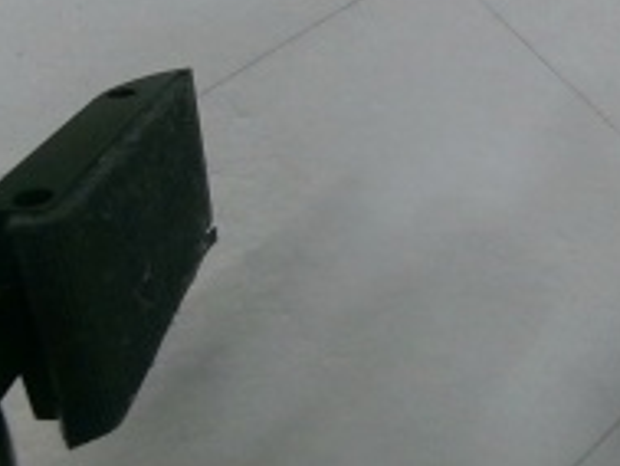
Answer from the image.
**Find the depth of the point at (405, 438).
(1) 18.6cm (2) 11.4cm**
2

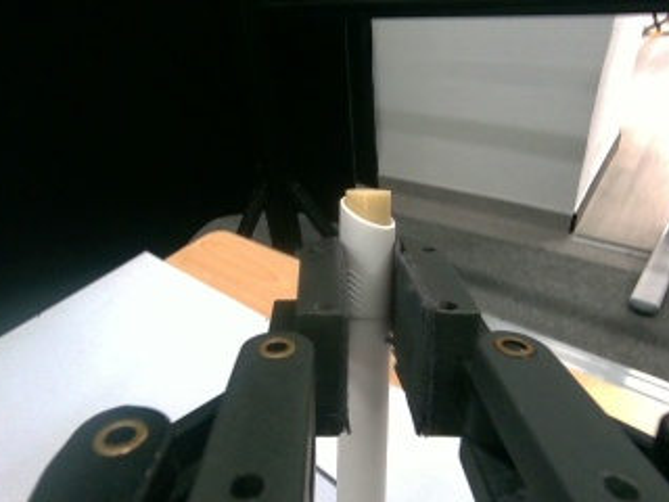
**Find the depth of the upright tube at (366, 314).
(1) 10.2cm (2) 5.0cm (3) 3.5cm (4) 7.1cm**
1

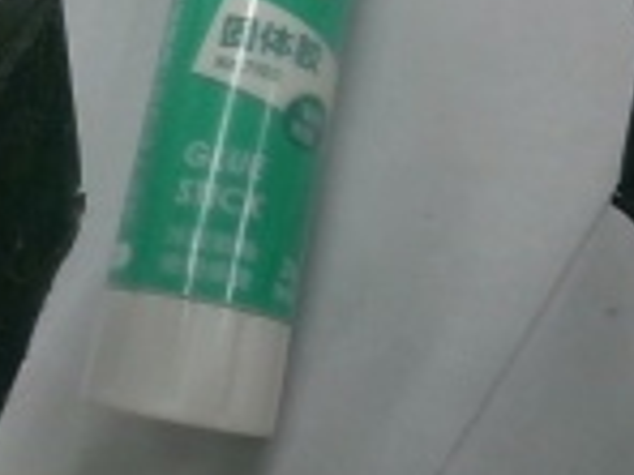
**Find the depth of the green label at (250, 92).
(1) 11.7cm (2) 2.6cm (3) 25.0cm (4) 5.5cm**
1

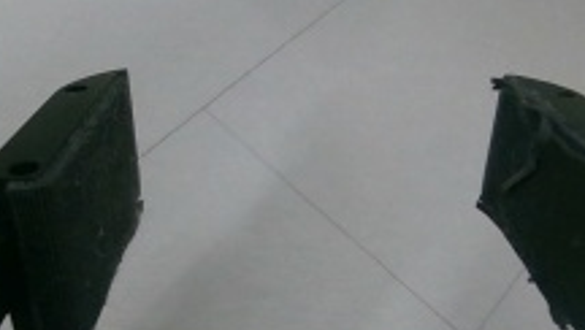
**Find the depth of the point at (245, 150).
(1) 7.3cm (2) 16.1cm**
2

